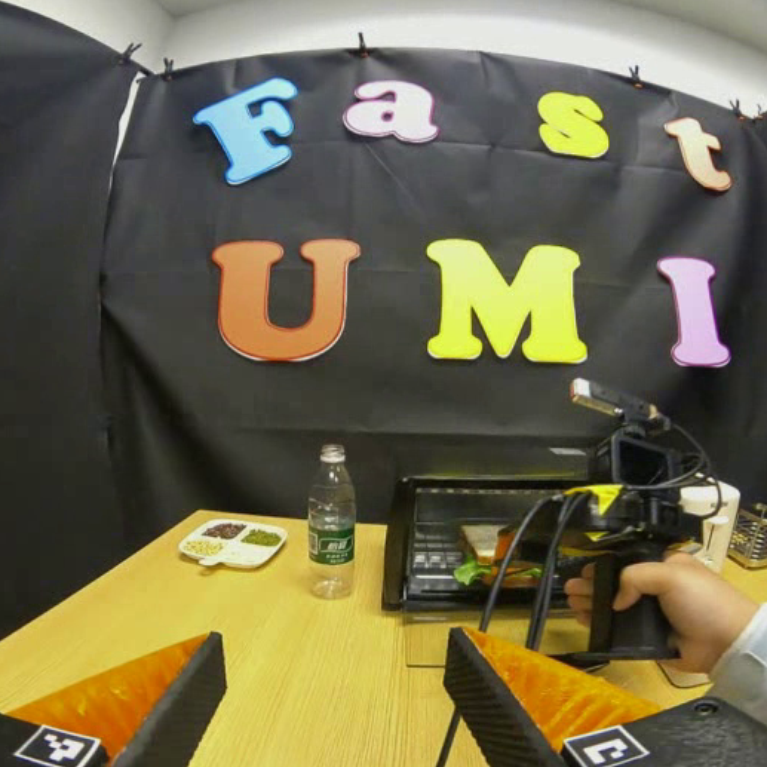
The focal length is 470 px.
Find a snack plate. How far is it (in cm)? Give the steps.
Pixel: (220, 542)
Endpoints: (181, 540), (281, 545)
Size in pixels = sqrt((281 - 181)^2 + (545 - 540)^2) = 100 px
Real size ≈ 16.0 cm
Depth = focal length * real size / size in pixels = 470 * 16.0 / 100 = 75.2 cm
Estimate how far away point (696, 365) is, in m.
0.81
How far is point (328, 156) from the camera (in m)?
0.88
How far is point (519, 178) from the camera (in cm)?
86.8
